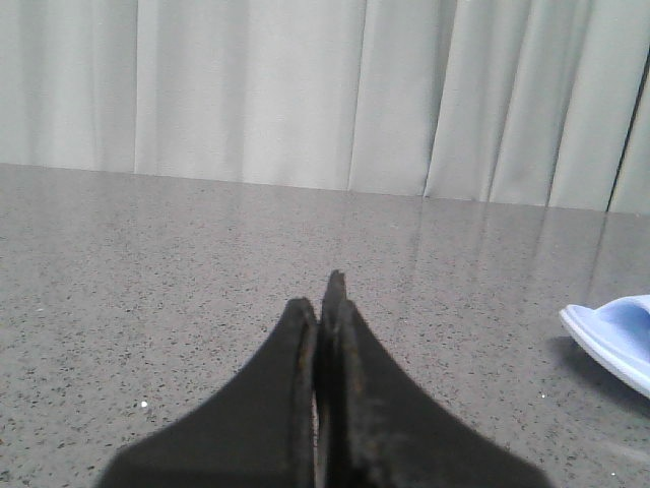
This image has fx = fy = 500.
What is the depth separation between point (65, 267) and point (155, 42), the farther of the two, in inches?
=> By about 10.5 inches.
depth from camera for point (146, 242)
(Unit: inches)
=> I'd say 18.9 inches.
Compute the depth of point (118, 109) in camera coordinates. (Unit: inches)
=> Roughly 27.7 inches from the viewpoint.
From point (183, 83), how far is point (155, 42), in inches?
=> They're about 2.4 inches apart.
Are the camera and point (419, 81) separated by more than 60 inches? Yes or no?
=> no
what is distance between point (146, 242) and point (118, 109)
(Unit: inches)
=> ~12.2 inches
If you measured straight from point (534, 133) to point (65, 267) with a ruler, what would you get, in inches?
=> Estimated: 25.4 inches.
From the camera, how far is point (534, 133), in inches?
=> That's 29.4 inches.
